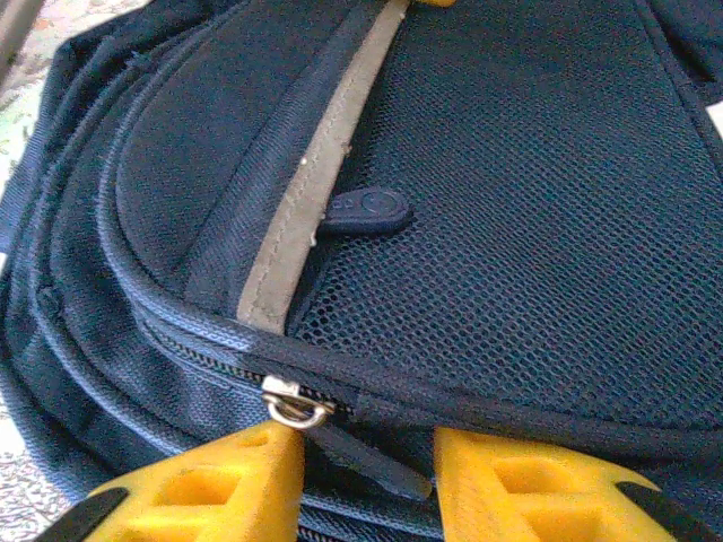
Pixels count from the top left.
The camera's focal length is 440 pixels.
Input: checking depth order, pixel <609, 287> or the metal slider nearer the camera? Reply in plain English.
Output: Checking pixel <609, 287> against the metal slider, the one with less depth is the metal slider.
